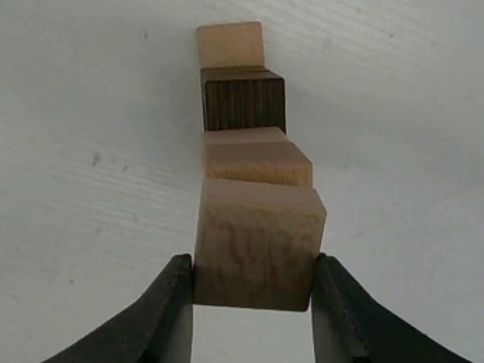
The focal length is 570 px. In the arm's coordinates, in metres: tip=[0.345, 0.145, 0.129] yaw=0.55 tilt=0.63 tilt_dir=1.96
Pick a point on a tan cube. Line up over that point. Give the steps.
Tan cube: pixel (260, 231)
Where the gripper would land: (258, 254)
Gap right in the picture ≈ 0.000 m
Gap up in the picture ≈ 0.009 m
Picture right, in the arm's axes = (cos(yaw), sin(yaw)) = (cos(0.55), sin(0.55)) = (0.853, 0.523)
Picture up, in the arm's axes = (-sin(yaw), cos(yaw)) = (-0.523, 0.853)
Move = gap right × picture right + gap up × picture up = 0.000 × (0.853, 0.523) + 0.009 × (-0.523, 0.853) = (-0.005, 0.008) m
Goal = tip + move = (0.345, 0.145) + (-0.005, 0.008) = (0.340, 0.153) m
Length of the move = √((-0.005)² + 0.008²) = 0.009 m
Lined up already (within 0.02 m)? 0.009 < 0.02, so yes
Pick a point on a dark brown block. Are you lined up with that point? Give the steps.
Dark brown block: pixel (241, 97)
Where the gripper would land: (258, 254)
Gap right in the picture ≈ 0.001 m
Gap up in the picture ≈ 0.034 m
Picture right, in the arm's axes = (cos(yaw), sin(yaw)) = (cos(0.55), sin(0.55)) = (0.853, 0.523)
Picture up, in the arm's axes = (-sin(yaw), cos(yaw)) = (-0.523, 0.853)
Move = gap right × picture right + gap up × picture up = 0.001 × (0.853, 0.523) + 0.034 × (-0.523, 0.853) = (-0.017, 0.030) m
Goal = tip + move = (0.345, 0.145) + (-0.017, 0.030) = (0.328, 0.175) m
Length of the move = √((-0.017)² + 0.030²) = 0.034 m
Lined up (within 0.02 m)? 0.034 ≥ 0.02, so no
